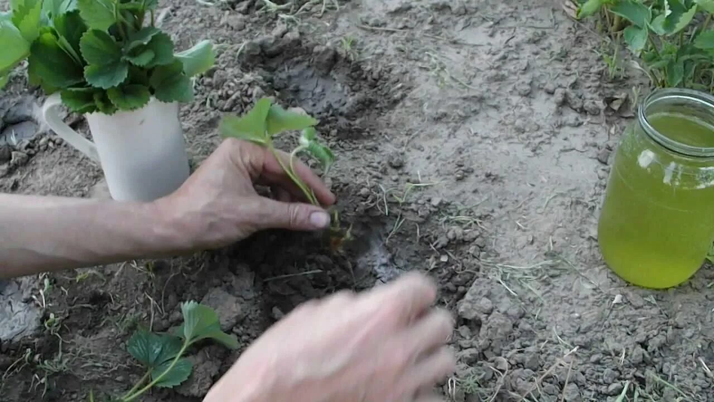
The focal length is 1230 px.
What distance is the white ceramic pitcher from the camera at (cm)? No need to be exact.
The camera is 112 cm from the white ceramic pitcher.
Distance of point [217, 258] from the lens (cm)? No need to be exact.
Around 118 cm.
Depth to the pitcher handle, please. Measure in cm. No need to be exact.
115 cm, roughly.
Check: the green foliage clump located at [172, 351] nearer than 150 cm to camera?
yes
Is the gap between the camera and point [621, 182] smaller than 50 cm?
no
What's the distance to the small green plant in ground located at [308, 144] from the camera position (cm)? No need to be exact.
That's 112 cm.
